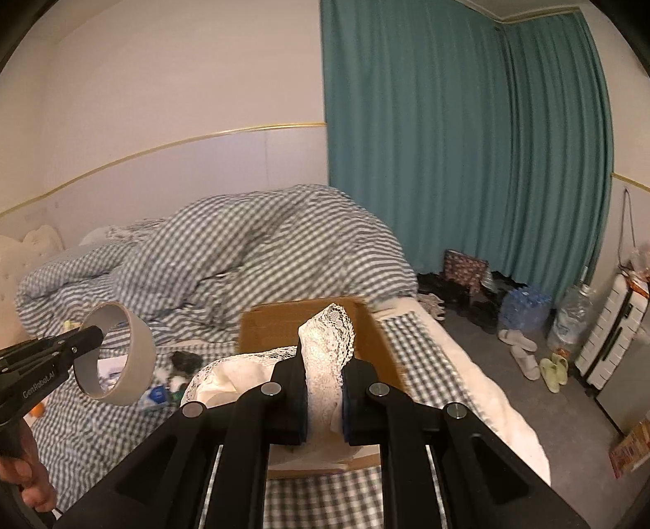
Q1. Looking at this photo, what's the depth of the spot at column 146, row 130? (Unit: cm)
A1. The distance between the lens and the spot at column 146, row 130 is 102.7 cm.

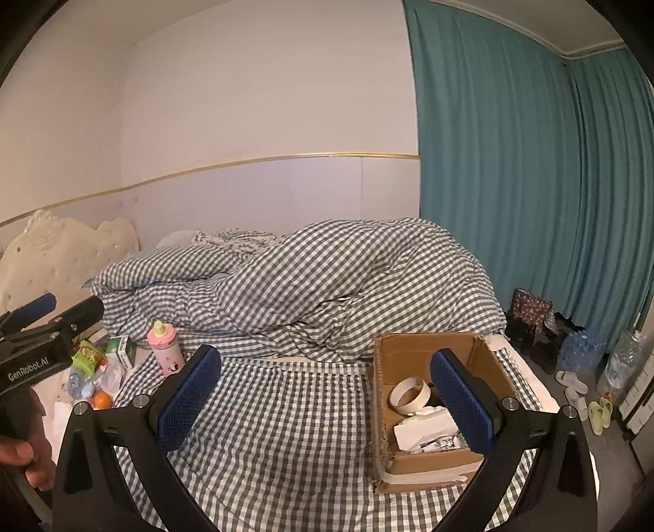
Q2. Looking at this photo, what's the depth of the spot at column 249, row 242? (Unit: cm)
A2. The distance between the lens and the spot at column 249, row 242 is 93.7 cm.

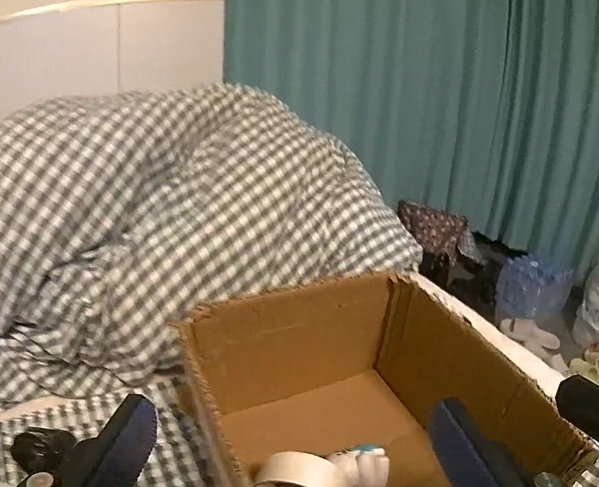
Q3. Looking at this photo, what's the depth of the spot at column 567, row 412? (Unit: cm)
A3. The distance between the lens and the spot at column 567, row 412 is 12.8 cm.

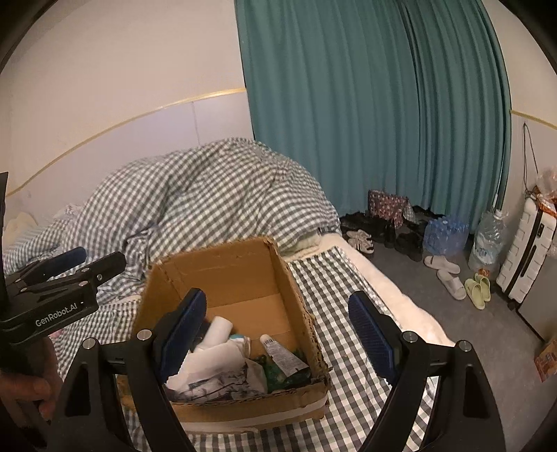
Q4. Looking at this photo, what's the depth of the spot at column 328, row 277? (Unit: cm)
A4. The distance between the lens and the spot at column 328, row 277 is 44.5 cm.

